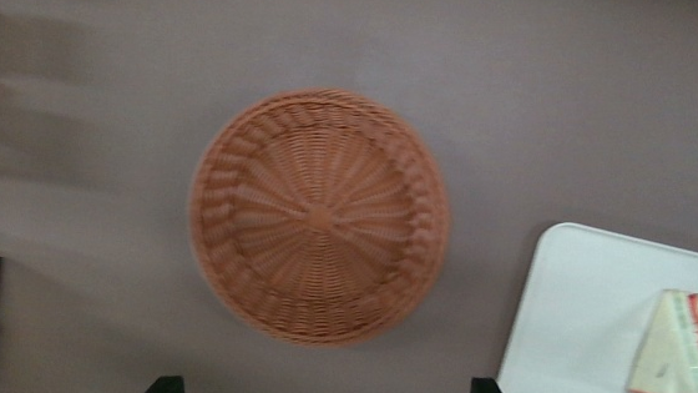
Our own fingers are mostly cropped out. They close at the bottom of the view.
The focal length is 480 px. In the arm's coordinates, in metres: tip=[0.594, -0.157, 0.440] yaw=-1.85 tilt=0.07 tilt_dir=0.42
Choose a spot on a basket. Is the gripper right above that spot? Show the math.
Basket: pixel (319, 215)
Where the gripper would land: (370, 232)
Gap right in the picture ~ -0.061 m
Gap up in the picture ~ 0.021 m
Picture right, in the arm's axes = (cos(yaw), sin(yaw)) = (cos(-1.85), sin(-1.85)) = (-0.276, -0.961)
Picture up, in the arm's axes = (-sin(yaw), cos(yaw)) = (0.961, -0.276)
Move = gap right * picture right + gap up * picture up = -0.061 * (-0.276, -0.961) + 0.021 * (0.961, -0.276) = (0.037, 0.053) m
New position = tip + move = (0.594, -0.157) + (0.037, 0.053) = (0.631, -0.104) m
Length of the move = sqrt(0.037**2 + 0.053**2) = 0.065 m
Lined up (within 0.02 m)? 0.065 >= 0.02, so no
